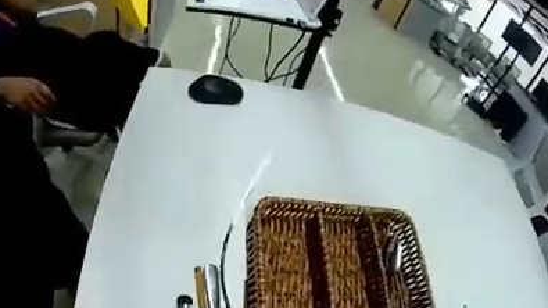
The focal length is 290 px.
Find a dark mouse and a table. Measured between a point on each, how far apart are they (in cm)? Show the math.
Dark mouse: pixel (215, 89), depth ≈ 51.4 cm
Table: pixel (326, 160), depth ≈ 50.3 cm
Gap across the image ≈ 23.8 cm
Depth gap = 51.4 - 50.3 = 1.1 cm
Straight-line distance = √(gap across the image² + depth gap²) = √(23.8² + 1.1²) = 23.8 cm
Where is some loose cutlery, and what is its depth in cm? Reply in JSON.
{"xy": [204, 298], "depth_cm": 32.9}
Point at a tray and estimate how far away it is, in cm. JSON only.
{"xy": [343, 301], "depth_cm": 35.0}
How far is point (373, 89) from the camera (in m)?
2.488
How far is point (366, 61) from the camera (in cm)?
285.0
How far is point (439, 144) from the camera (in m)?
0.644
